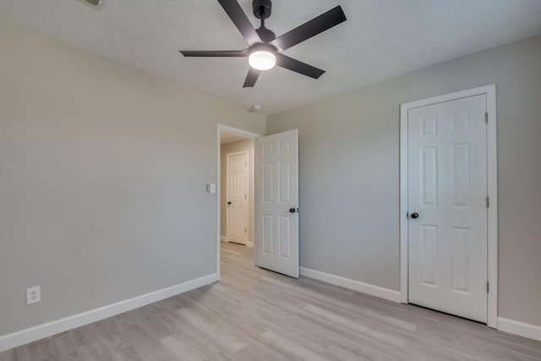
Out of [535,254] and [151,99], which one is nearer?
[535,254]

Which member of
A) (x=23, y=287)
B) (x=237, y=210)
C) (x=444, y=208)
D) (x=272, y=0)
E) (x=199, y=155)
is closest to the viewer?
(x=272, y=0)

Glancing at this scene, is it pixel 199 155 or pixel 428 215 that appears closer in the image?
pixel 428 215

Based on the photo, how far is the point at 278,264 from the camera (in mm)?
3680

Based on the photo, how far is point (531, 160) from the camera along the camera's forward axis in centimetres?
209

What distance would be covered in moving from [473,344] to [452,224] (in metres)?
1.01

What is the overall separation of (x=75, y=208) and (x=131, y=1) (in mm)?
1780

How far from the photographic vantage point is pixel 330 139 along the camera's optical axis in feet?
11.0

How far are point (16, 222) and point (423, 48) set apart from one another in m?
3.76

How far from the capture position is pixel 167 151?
2.90 m

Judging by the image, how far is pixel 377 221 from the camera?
293 centimetres

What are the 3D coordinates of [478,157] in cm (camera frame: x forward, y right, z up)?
(231, 195, 21)

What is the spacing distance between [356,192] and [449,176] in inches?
38.3

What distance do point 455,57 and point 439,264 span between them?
6.73ft

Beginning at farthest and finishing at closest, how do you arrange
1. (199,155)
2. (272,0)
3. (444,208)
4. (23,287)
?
(199,155)
(444,208)
(23,287)
(272,0)

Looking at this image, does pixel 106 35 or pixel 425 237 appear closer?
pixel 106 35

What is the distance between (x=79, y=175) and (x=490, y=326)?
13.0 feet

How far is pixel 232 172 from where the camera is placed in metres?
5.92

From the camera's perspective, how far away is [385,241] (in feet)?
9.39

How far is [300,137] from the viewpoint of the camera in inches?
146

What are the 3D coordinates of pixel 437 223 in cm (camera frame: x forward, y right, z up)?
(253, 171, -44)

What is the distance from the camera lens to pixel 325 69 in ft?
8.63

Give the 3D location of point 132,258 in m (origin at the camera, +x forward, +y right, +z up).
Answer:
(2.59, -1.45, -0.82)
